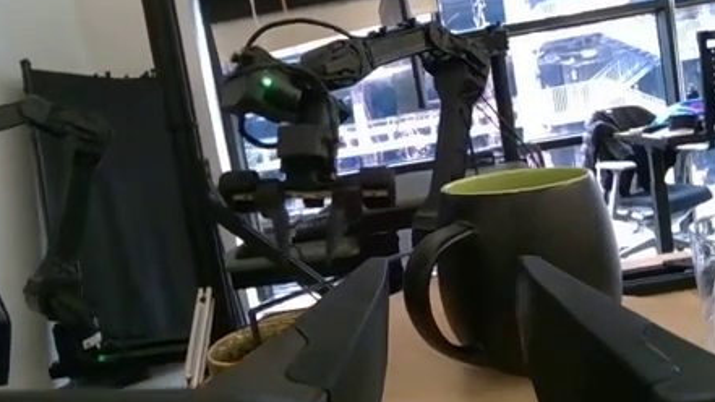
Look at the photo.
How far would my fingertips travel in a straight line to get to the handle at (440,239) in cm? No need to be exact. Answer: Distance is 16 centimetres.
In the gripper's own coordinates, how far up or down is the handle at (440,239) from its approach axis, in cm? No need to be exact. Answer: Shift 6 centimetres down.
